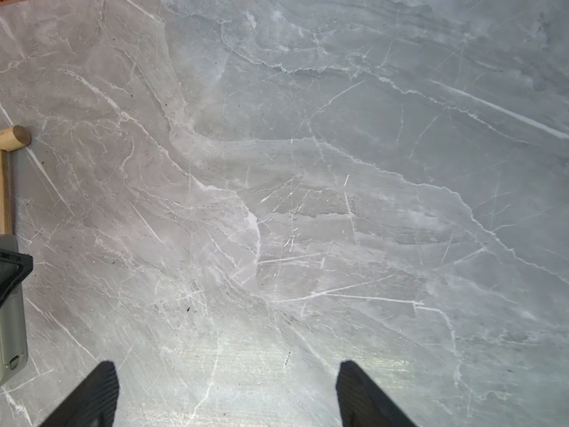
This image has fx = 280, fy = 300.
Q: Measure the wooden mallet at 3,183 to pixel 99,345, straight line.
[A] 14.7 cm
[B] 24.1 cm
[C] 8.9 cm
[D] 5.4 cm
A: [B] 24.1 cm
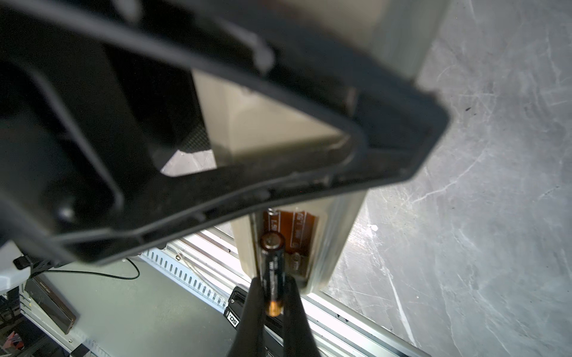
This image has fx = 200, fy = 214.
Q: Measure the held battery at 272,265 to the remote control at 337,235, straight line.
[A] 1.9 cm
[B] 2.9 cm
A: [B] 2.9 cm
